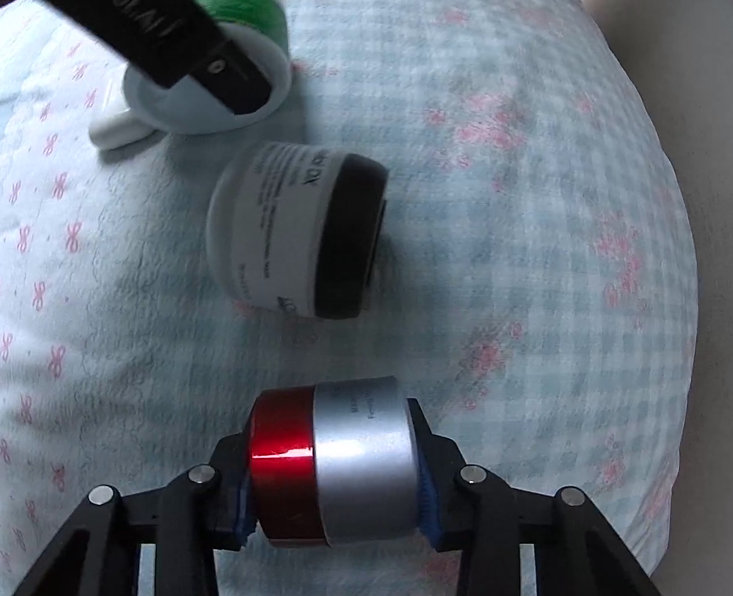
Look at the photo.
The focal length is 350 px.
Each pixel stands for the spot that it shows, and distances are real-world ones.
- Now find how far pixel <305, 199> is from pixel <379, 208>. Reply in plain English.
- distance from pixel <379, 208> to pixel <305, 199> is roughly 1.9 cm
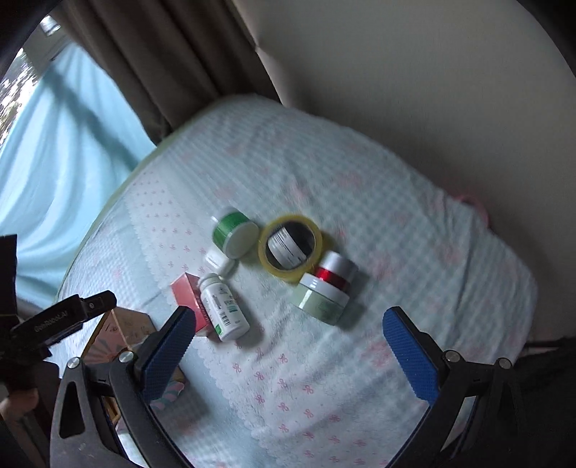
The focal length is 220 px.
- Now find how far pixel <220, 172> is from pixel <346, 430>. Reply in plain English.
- distance from pixel <346, 430> to pixel <220, 172> is roughly 54.7 cm
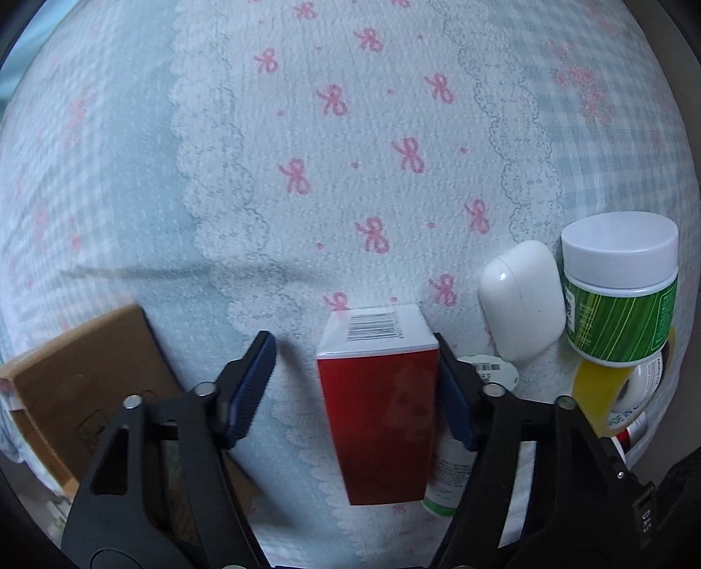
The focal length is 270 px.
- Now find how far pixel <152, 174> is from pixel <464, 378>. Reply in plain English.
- distance from pixel <464, 378> to pixel <152, 174> is roughly 16.3 cm
